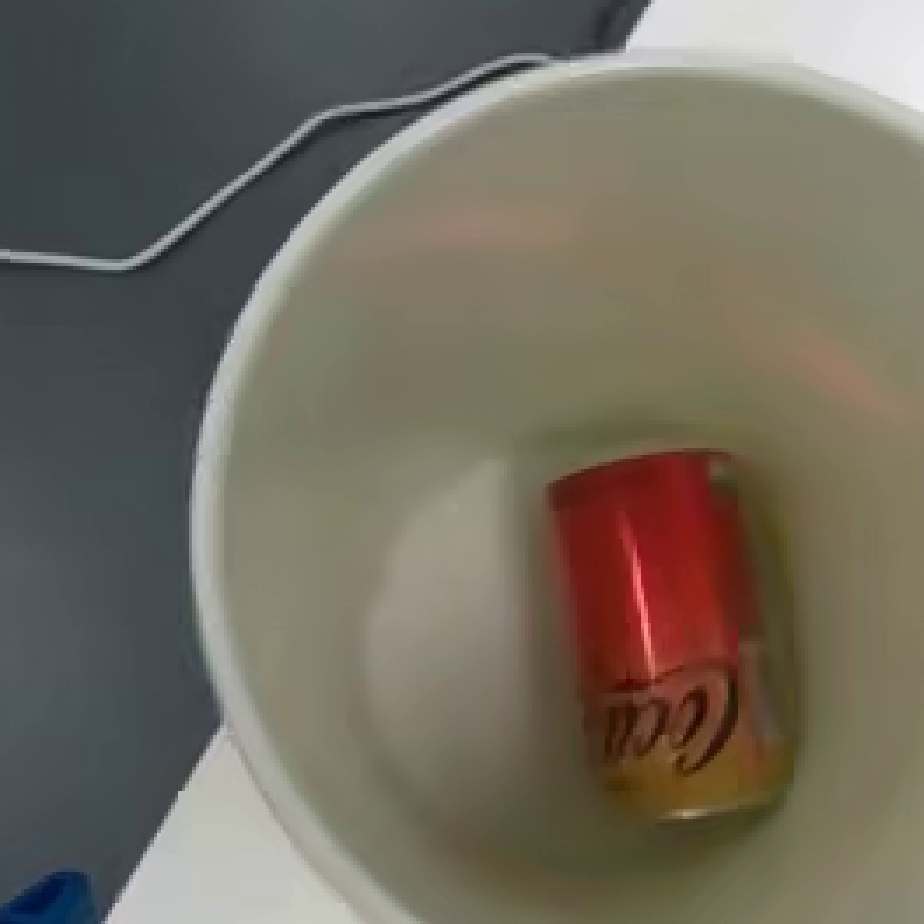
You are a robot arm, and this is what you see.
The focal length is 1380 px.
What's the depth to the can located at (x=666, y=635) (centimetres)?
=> about 42.9 centimetres
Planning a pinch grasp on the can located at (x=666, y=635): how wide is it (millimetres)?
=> about 59 millimetres
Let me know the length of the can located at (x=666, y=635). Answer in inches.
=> about 4.5 inches
